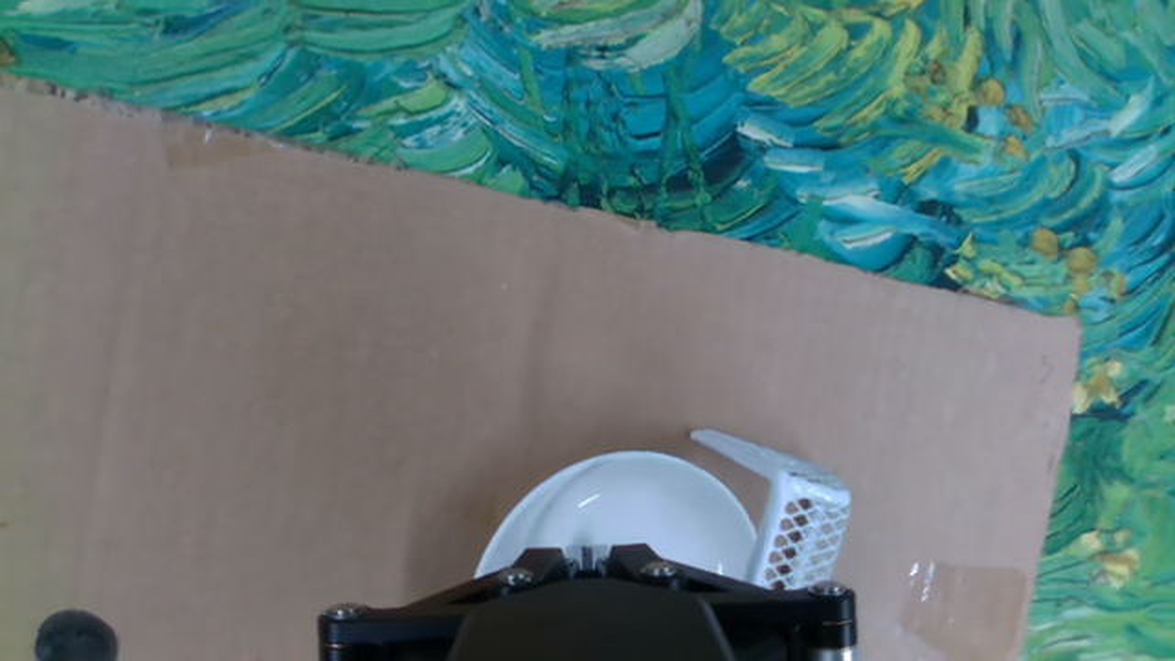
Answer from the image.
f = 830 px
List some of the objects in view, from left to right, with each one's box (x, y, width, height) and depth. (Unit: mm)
- brown cardboard sheet: [0, 90, 1080, 571], 252 mm
- white bowl: [477, 452, 279, 126], 283 mm
- white perforated plastic basket: [692, 430, 158, 159], 238 mm

